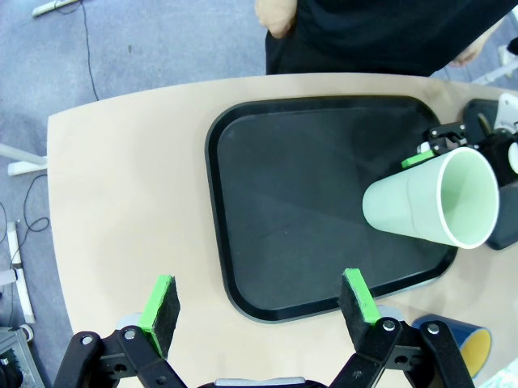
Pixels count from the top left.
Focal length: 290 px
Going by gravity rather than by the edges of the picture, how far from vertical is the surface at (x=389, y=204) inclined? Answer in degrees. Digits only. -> 6
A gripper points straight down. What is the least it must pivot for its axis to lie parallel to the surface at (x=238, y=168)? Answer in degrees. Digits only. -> 90
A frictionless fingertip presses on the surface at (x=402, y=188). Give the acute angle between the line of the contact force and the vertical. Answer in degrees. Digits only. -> 85
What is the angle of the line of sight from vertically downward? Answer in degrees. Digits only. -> 8
